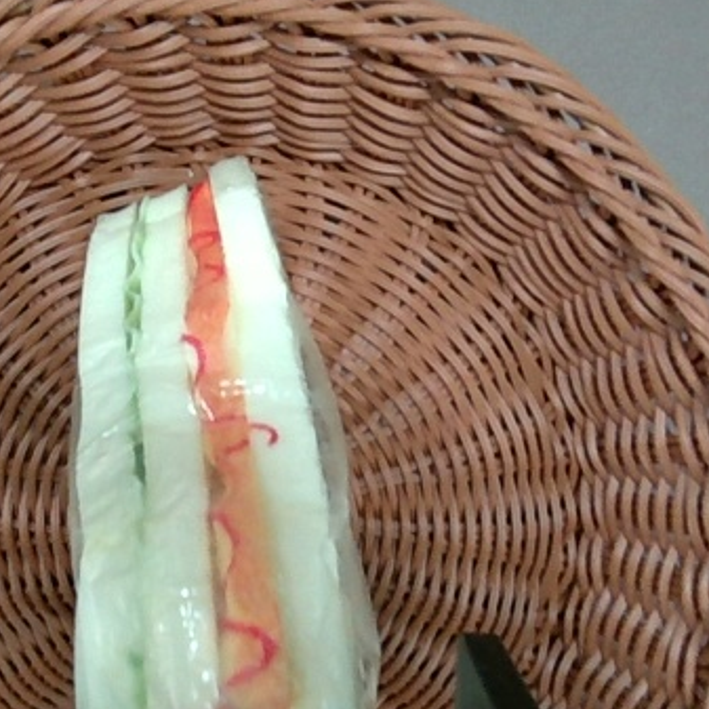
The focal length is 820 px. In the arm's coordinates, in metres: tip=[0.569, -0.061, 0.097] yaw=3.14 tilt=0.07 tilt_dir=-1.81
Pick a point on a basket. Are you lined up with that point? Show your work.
Basket: pixel (537, 333)
Where the gripper would land: (222, 646)
Offset right in the image ≈ 0.090 m
Offset up in the image ≈ 0.058 m
Image right, in the arm's axes = (cos(yaw), sin(yaw)) = (cos(3.14), sin(3.14)) = (-1.000, 0.002)
Image up, in the arm's axes = (-sin(yaw), cos(yaw)) = (-0.002, -1.000)
Move = offset right × image right + offset up × image up = 0.090 × (-1.000, 0.002) + 0.058 × (-0.002, -1.000) = (-0.090, -0.058) m
New position = tip + move = (0.569, -0.061) + (-0.090, -0.058) = (0.479, -0.119) m
Distance to move = √((-0.090)² + (-0.058)²) = 0.107 m
Lined up (within 0.02 m)? 0.107 ≥ 0.02, so no
